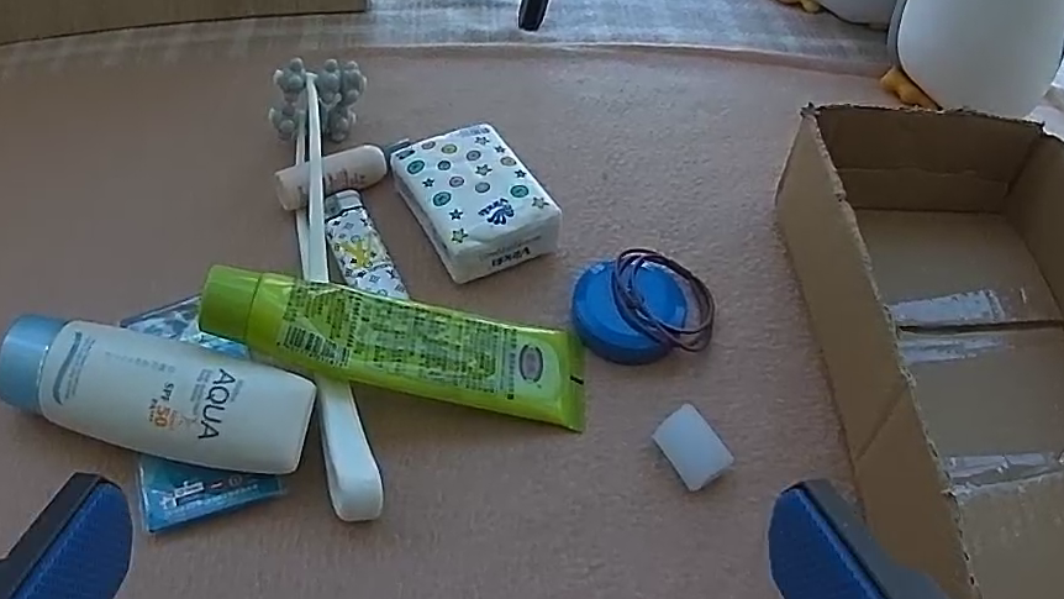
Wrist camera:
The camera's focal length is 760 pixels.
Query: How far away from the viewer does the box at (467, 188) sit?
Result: 34.4 cm
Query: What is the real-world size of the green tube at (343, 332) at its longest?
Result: 15.4 cm
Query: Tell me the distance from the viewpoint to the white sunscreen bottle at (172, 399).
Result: 26.9 cm
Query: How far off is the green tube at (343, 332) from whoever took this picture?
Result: 28.9 cm
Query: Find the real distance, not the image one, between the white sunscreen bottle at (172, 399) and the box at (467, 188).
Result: 15.9 cm
